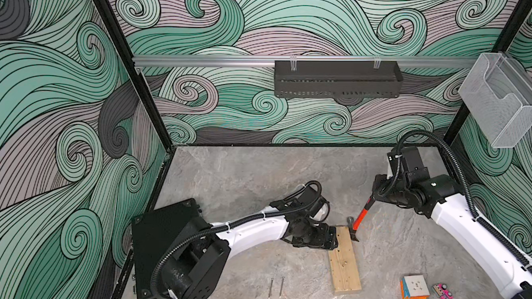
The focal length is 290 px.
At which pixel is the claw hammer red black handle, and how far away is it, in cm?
(354, 225), 94.1 cm
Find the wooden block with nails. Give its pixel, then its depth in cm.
(346, 276), 84.2 cm
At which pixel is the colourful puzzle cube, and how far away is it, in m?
(413, 289), 0.803 m
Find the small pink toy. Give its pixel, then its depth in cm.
(440, 289), 82.9 cm
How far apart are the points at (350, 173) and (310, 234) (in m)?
0.447
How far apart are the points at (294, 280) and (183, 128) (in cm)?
76.6
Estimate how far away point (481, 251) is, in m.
0.474
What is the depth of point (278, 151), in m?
1.223
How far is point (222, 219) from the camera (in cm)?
100.5
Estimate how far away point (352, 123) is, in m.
1.201
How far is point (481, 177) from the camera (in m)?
1.048
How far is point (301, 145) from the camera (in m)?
1.258
